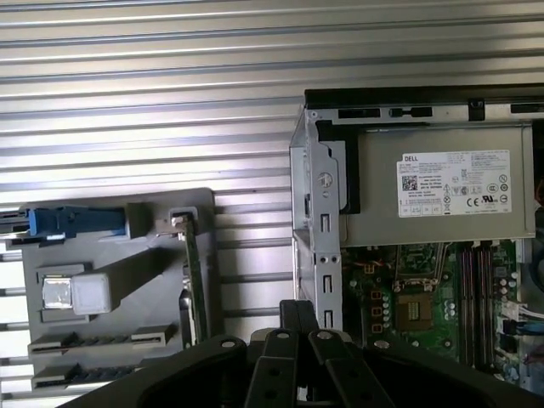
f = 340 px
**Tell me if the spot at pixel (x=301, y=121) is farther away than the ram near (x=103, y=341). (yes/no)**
No

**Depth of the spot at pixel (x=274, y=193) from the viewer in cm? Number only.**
37.6

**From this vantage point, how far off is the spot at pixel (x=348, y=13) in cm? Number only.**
37.0

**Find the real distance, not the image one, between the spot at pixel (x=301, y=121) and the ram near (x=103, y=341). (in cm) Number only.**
31.5

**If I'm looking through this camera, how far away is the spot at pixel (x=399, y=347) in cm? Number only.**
10.6

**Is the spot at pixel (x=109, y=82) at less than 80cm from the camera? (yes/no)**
Yes

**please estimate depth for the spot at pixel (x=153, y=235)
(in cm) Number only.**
37.0

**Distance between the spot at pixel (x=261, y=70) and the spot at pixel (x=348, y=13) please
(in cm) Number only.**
11.6

